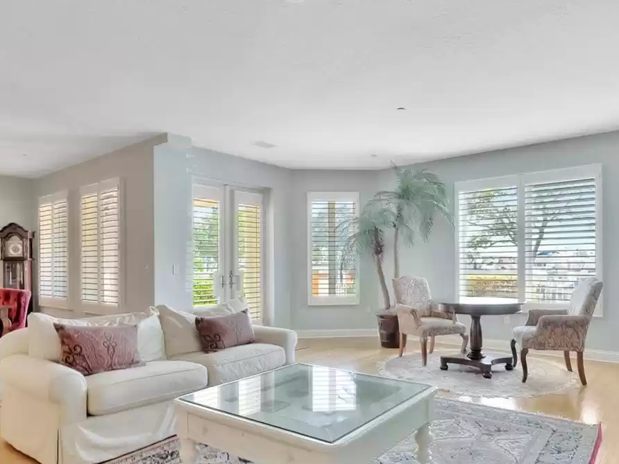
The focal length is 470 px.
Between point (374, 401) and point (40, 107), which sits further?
point (40, 107)

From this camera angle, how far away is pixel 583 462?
254 cm

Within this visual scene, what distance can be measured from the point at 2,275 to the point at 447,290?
6883mm

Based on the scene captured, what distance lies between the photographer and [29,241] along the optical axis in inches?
295

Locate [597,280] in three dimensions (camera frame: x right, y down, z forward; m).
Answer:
(2.92, 0.50, 4.62)

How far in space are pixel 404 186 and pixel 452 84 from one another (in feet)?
8.47

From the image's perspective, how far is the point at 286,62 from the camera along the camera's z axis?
10.9 ft

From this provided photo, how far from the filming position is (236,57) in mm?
3251

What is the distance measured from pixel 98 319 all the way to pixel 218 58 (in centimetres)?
206

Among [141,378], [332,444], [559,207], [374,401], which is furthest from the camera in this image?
[559,207]

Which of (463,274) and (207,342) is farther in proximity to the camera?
(463,274)

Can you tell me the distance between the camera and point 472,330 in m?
4.83

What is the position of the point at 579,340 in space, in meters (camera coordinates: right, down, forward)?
(2.48, 1.00, 4.16)

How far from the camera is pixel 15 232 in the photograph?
24.1 feet

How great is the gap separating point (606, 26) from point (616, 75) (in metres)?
0.95

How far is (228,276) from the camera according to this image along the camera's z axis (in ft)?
20.5

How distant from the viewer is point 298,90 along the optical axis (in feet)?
12.7

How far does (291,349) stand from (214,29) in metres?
2.53

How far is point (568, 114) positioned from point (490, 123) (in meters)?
0.71

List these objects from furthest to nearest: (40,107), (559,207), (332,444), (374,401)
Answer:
(559,207) > (40,107) > (374,401) > (332,444)

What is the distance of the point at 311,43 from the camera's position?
303cm

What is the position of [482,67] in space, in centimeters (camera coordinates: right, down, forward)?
(126, -118, 338)

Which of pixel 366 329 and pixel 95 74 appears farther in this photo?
pixel 366 329
